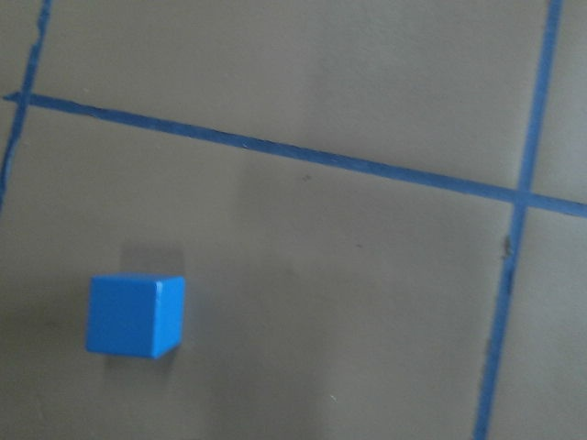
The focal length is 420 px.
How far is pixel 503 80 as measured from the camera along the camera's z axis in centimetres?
32.3

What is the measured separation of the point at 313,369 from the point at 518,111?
0.250 m

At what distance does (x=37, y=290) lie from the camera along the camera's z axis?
33.5cm

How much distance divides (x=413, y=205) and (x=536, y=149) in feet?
0.331

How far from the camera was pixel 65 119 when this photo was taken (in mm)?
343

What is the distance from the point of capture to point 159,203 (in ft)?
1.095

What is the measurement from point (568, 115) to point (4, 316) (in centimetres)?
46.4

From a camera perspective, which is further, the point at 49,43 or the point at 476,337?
the point at 49,43

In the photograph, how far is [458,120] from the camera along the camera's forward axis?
32.3 centimetres

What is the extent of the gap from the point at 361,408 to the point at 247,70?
0.899ft

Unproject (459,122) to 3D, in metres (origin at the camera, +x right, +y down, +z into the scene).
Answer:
(0.125, -0.073, 0.323)

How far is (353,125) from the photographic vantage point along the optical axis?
328 mm

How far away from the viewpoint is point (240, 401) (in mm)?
320

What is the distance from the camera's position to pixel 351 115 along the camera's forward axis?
32.9 centimetres

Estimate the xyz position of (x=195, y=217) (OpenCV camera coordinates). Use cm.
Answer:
(-7.7, -0.1, 33.1)

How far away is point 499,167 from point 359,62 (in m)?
0.133

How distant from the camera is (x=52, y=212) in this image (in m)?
0.339

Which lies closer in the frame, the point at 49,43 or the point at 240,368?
the point at 240,368

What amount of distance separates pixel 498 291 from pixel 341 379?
133 mm

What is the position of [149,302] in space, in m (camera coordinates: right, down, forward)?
(-0.095, 0.055, 0.278)

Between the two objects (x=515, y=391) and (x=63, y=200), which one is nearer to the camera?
(x=515, y=391)
